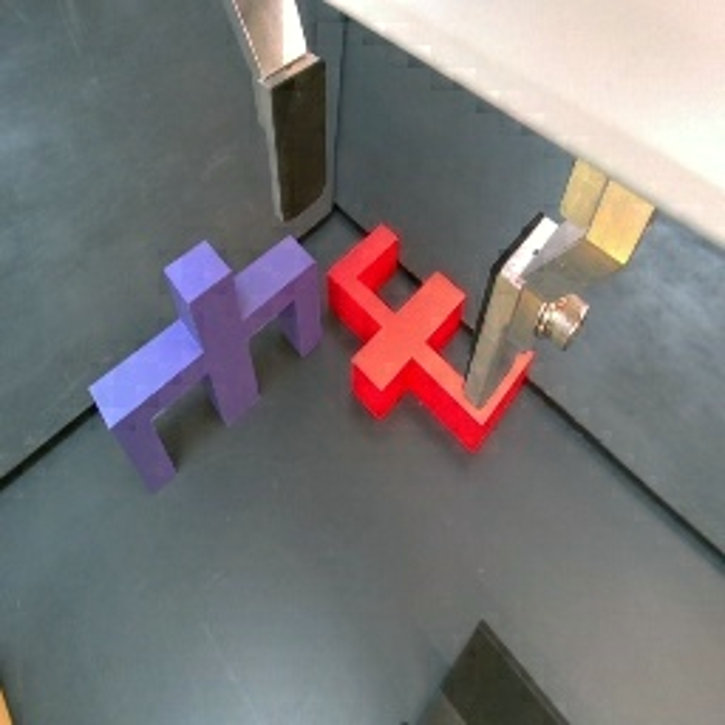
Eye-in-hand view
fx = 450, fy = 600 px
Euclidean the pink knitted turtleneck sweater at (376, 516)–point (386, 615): Can't see any pink knitted turtleneck sweater
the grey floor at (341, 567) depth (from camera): 28.5 cm
